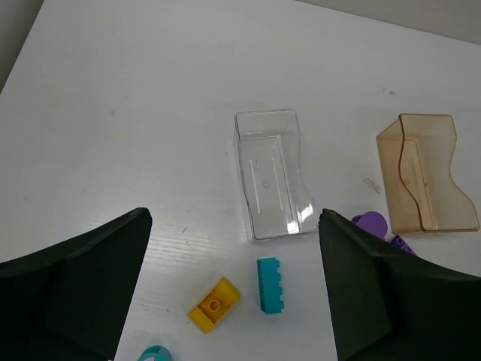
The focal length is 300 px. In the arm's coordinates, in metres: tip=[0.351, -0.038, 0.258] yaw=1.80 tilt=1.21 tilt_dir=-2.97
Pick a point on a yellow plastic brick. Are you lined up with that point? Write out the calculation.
Yellow plastic brick: pixel (218, 302)
Going straight down, the gripper lands at: (209, 255)
Error right in the picture ≈ 0.012 m
Error up in the picture ≈ -0.055 m
Picture right, in the arm's axes = (cos(yaw), sin(yaw)) = (cos(1.80), sin(1.80)) = (-0.227, 0.974)
Picture up, in the arm's axes = (-sin(yaw), cos(yaw)) = (-0.974, -0.227)
Move = error right × picture right + error up × picture up = 0.012 × (-0.227, 0.974) + (-0.055) × (-0.974, -0.227) = (0.051, 0.024) m
Goal = tip + move = (0.351, -0.038) + (0.051, 0.024) = (0.402, -0.014) m
Distance to move = √(0.051² + 0.024²) = 0.056 m
Lined up (within 0.02 m)? 0.056 ≥ 0.02, so no
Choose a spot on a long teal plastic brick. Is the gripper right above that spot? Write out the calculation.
Long teal plastic brick: pixel (267, 266)
Going straight down, the gripper lands at: (209, 255)
Error right in the picture ≈ 0.070 m
Error up in the picture ≈ -0.014 m
Picture right, in the arm's axes = (cos(yaw), sin(yaw)) = (cos(1.80), sin(1.80)) = (-0.227, 0.974)
Picture up, in the arm's axes = (-sin(yaw), cos(yaw)) = (-0.974, -0.227)
Move = error right × picture right + error up × picture up = 0.070 × (-0.227, 0.974) + (-0.014) × (-0.974, -0.227) = (-0.002, 0.071) m
Goal = tip + move = (0.351, -0.038) + (-0.002, 0.071) = (0.349, 0.033) m
Distance to move = √((-0.002)² + 0.071²) = 0.071 m
Lined up (within 0.02 m)? 0.071 ≥ 0.02, so no
